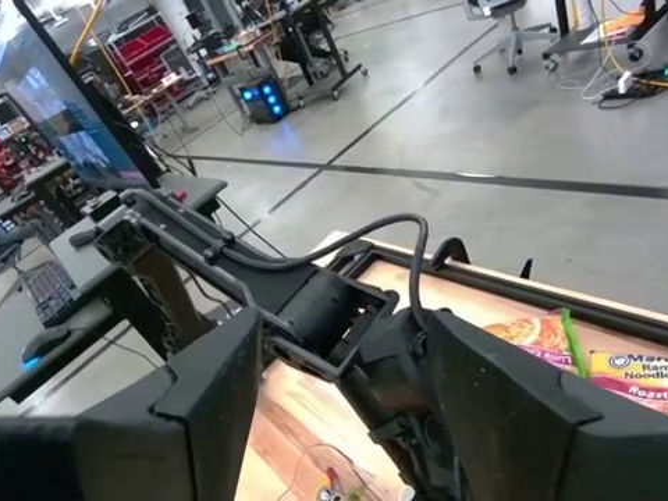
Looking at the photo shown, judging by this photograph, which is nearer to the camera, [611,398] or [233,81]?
[611,398]

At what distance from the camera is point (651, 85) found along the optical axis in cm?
258.5

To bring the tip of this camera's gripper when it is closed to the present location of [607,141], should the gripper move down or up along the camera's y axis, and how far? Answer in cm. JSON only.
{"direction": "up", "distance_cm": 58.1}

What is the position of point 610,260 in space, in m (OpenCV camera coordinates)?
(1.055, 0.040, 1.796)

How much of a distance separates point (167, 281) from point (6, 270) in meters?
4.05

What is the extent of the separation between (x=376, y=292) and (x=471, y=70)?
13.523ft

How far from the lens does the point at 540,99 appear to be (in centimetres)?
306.5

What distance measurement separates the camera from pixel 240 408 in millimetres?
84

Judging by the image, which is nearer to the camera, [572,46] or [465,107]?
[572,46]

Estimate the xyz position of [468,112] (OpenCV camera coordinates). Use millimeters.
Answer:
(974, -1011, 3373)

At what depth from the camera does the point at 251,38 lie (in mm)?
4976

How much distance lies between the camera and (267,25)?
4864 mm

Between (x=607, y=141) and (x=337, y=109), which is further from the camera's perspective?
(x=337, y=109)

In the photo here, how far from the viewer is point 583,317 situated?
60.0cm

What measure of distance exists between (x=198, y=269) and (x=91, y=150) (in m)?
0.88

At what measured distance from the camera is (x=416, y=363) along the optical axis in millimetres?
279

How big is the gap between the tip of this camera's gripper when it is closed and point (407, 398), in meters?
0.21

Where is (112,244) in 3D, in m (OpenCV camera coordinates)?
(-0.227, -0.006, 0.448)

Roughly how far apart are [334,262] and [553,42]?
11.931 feet

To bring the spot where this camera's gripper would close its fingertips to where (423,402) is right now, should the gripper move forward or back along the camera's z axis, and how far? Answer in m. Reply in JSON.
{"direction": "forward", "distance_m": 0.183}

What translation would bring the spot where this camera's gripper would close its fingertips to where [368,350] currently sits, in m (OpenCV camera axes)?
(0.019, 0.049, 0.204)

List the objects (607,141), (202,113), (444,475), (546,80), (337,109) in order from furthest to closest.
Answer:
1. (202,113)
2. (337,109)
3. (546,80)
4. (607,141)
5. (444,475)

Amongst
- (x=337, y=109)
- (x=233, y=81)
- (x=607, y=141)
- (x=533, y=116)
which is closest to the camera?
(x=607, y=141)

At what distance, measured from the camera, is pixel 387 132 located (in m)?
3.68

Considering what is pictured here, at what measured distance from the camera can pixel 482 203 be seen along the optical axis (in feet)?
7.96

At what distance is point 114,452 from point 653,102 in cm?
313.0

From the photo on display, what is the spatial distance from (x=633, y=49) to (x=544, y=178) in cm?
111.0
